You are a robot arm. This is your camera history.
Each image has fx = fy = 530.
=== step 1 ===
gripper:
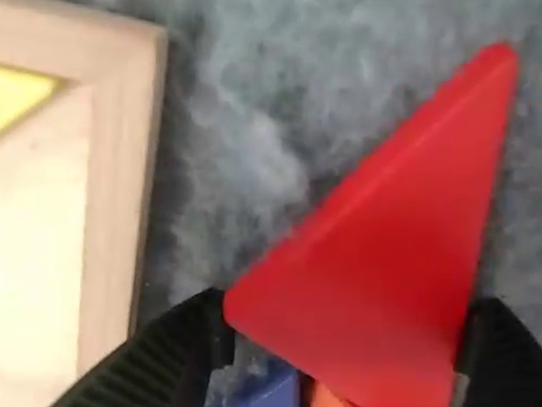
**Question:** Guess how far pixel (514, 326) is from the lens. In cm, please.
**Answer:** 10.4cm

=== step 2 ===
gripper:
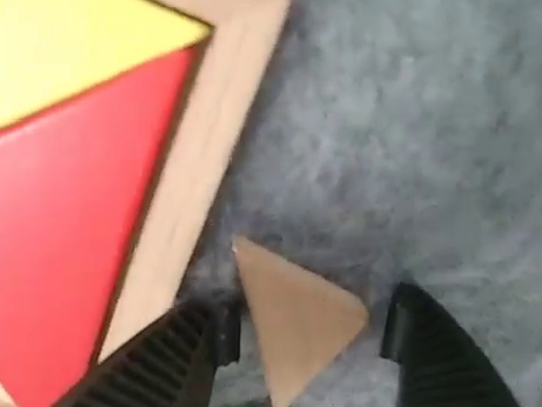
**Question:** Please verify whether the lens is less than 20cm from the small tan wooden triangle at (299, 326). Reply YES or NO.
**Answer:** YES

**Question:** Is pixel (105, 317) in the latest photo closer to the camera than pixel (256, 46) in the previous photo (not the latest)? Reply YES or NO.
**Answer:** NO

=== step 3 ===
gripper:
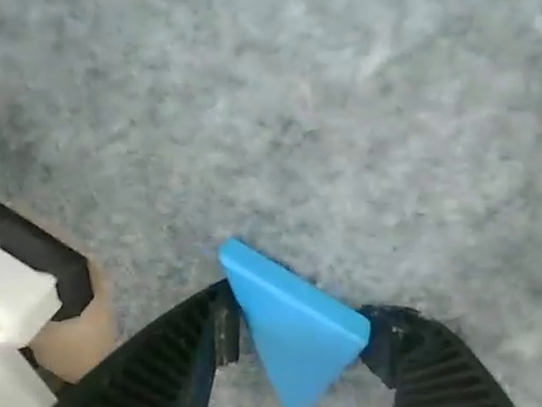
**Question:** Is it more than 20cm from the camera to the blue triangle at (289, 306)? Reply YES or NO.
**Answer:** NO

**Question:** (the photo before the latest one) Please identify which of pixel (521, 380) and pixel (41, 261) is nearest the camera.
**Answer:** pixel (41, 261)

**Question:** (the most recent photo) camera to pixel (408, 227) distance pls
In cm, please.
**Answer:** 10.4cm

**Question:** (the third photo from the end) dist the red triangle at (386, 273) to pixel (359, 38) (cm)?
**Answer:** 4.4cm

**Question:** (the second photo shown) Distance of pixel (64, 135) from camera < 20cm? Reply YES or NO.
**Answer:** YES

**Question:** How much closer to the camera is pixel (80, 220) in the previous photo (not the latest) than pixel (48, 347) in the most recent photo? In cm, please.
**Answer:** 5.2cm

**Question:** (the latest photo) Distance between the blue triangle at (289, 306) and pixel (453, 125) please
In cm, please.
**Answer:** 4.9cm

